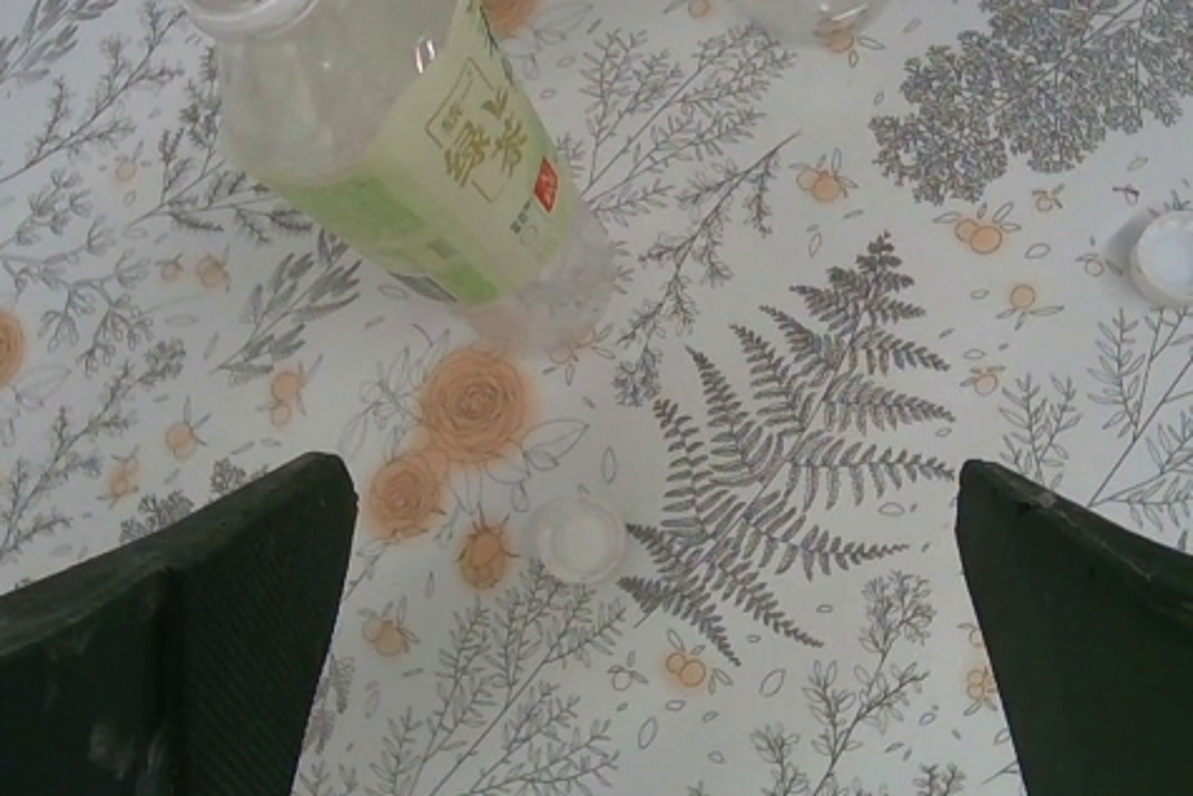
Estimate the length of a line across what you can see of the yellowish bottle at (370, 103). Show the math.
True size ≈ 6.4 cm
Opposite edges: (245, 170), (496, 38)
Size in the image = sqrt((496 - 245)^2 + (170 - 38)^2) = 284 px
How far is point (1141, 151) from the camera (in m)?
0.349
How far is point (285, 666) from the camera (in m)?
0.124
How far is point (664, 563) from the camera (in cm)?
34.3
